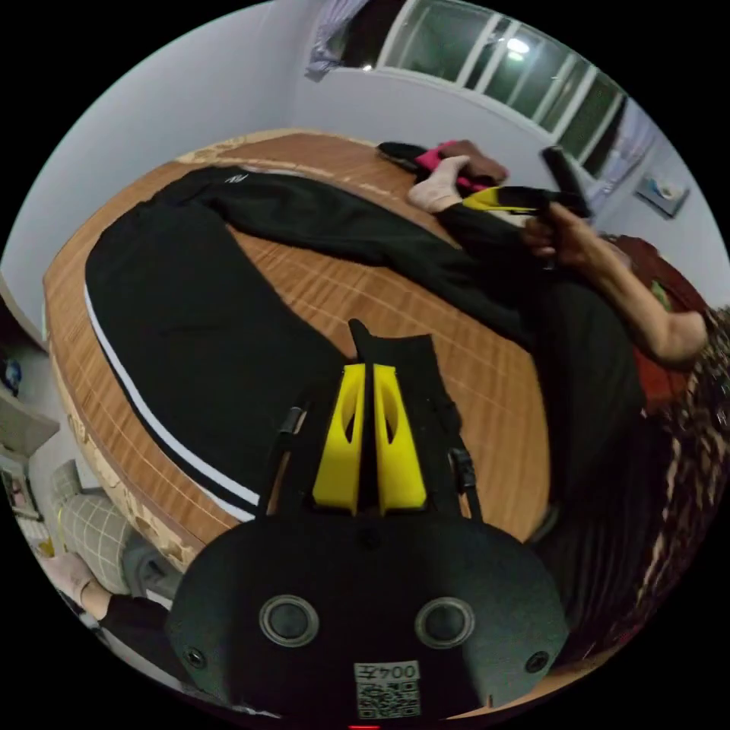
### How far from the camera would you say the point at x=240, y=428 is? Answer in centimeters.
That's 21.7cm.

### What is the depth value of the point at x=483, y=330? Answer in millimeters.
Close to 399mm.

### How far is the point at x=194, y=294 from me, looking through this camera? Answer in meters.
Estimated at 0.255m.

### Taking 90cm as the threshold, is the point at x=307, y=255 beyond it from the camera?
Nope.

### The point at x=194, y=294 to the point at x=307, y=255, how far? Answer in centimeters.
Approximately 21.3cm.

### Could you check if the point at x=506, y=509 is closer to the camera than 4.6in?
Nope.

